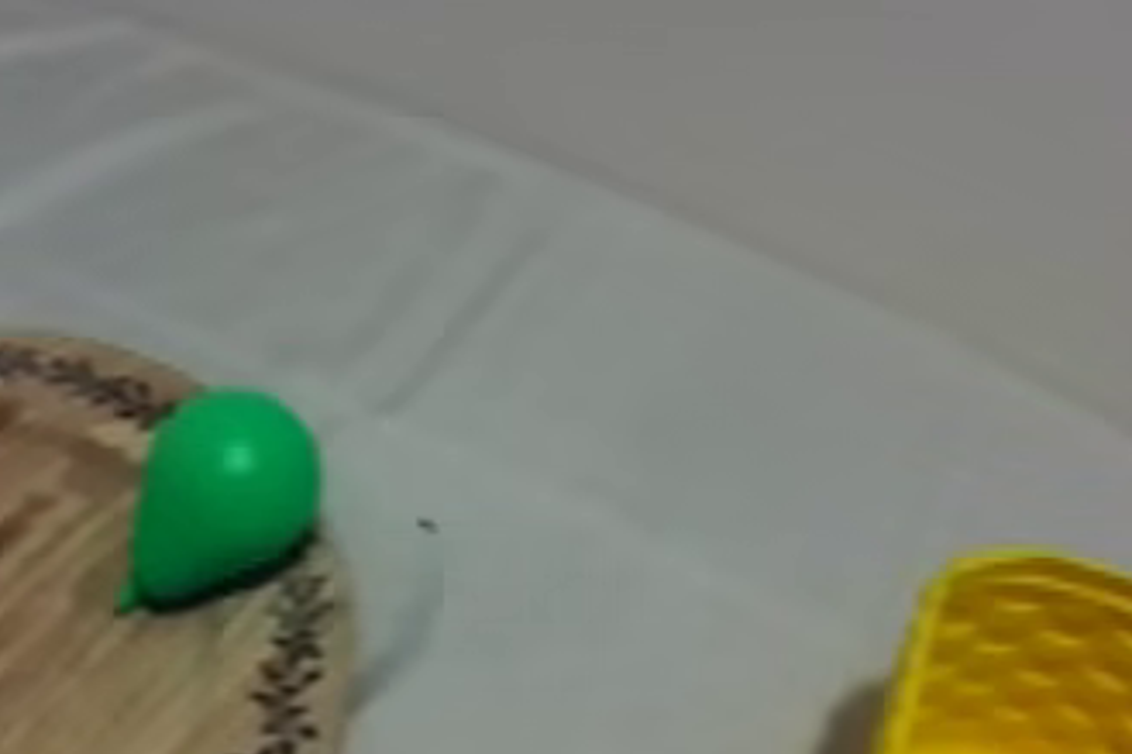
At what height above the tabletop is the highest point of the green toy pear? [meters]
0.069 meters.
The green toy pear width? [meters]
0.060 meters.
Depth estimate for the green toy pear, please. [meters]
0.440 meters.
